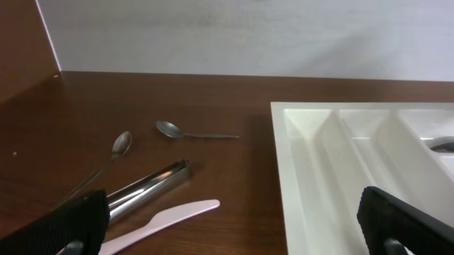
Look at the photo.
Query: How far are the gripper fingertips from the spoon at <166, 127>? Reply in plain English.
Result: 34.4 centimeters, roughly.
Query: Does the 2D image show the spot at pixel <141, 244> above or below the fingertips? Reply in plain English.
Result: In the 2D image, the spot at pixel <141, 244> is below the fingertips.
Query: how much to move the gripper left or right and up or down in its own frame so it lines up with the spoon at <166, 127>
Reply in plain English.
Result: It's 11.0 centimeters to the left and 14.0 centimeters down.
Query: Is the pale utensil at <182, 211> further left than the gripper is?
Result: yes
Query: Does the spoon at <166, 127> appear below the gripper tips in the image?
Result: No.
